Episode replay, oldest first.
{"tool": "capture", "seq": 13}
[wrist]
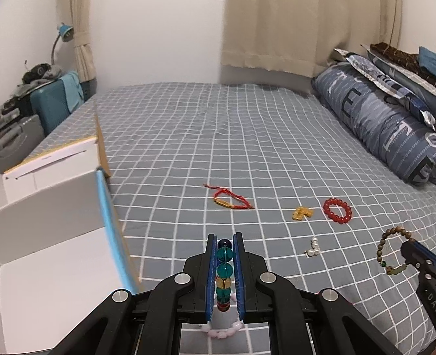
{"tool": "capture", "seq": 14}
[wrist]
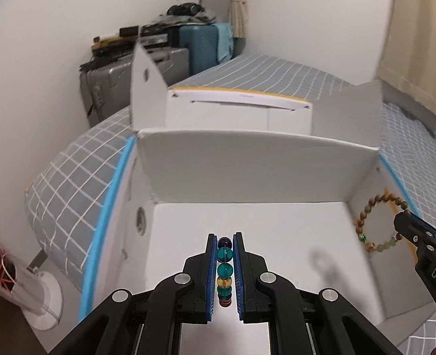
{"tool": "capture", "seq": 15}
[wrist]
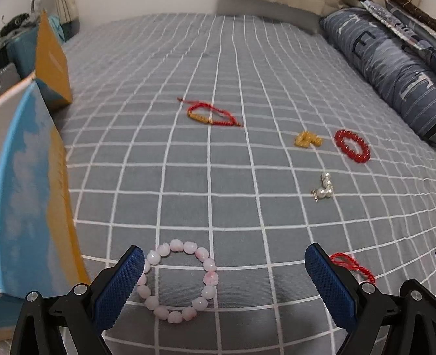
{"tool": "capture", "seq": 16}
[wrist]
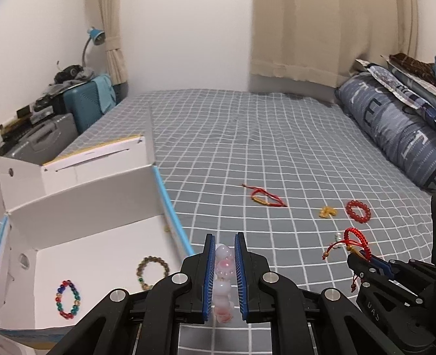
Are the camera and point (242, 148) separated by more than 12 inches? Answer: Yes
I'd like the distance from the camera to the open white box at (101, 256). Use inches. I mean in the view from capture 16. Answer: 11.8 inches
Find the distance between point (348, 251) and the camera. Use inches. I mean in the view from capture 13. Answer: 11.5 inches
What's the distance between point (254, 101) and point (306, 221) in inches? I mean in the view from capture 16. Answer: 34.0 inches
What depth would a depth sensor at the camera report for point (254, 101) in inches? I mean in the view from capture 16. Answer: 41.8 inches
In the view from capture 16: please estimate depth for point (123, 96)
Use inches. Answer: 48.8 inches
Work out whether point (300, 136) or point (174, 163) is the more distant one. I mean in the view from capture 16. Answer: Point (300, 136)
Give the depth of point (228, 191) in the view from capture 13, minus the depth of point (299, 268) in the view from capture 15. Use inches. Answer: 10.1 inches
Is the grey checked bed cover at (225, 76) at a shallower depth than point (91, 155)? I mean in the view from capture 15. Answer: No
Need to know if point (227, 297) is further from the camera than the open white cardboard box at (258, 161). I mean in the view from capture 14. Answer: No
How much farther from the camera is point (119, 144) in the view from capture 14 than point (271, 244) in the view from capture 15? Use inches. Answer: 7.8 inches
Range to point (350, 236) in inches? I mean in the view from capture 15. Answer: 7.1 inches
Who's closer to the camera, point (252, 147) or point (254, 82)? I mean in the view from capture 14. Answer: Point (252, 147)
